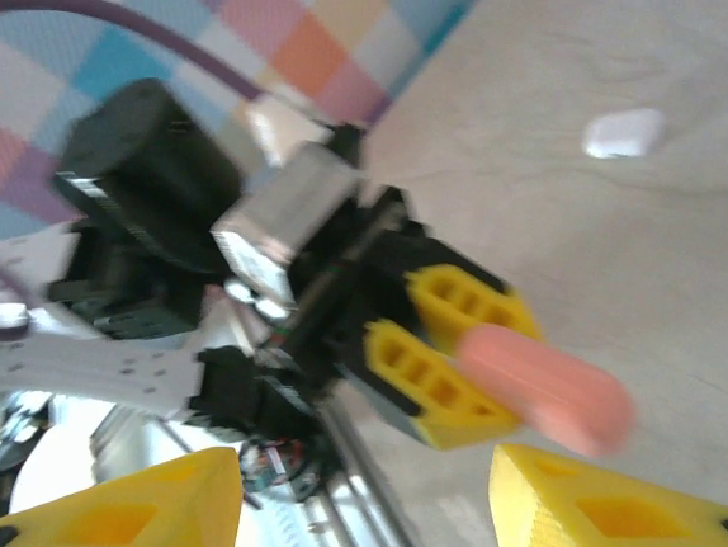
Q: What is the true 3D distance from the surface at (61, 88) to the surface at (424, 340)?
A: 58.5 cm
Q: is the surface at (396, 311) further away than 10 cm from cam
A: yep
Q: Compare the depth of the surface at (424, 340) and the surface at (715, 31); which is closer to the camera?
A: the surface at (424, 340)
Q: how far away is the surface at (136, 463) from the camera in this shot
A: 76.5 cm
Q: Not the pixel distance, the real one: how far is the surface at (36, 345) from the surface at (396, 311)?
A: 34.9 cm
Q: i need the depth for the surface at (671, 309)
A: 38.5 cm
